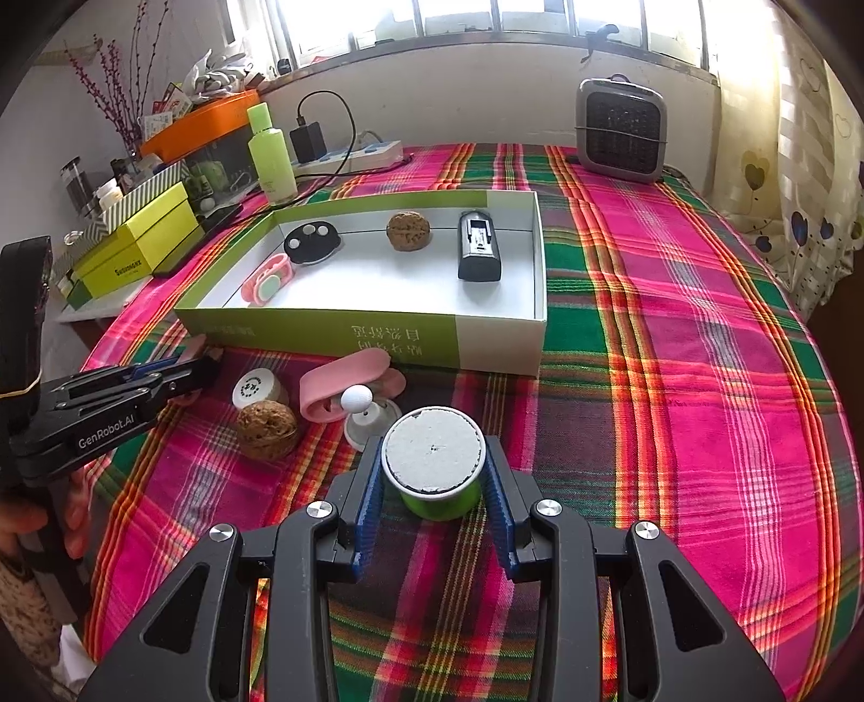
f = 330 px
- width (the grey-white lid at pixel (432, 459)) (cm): 3.4
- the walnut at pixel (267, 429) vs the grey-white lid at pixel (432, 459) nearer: grey-white lid
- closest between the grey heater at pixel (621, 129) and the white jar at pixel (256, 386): white jar
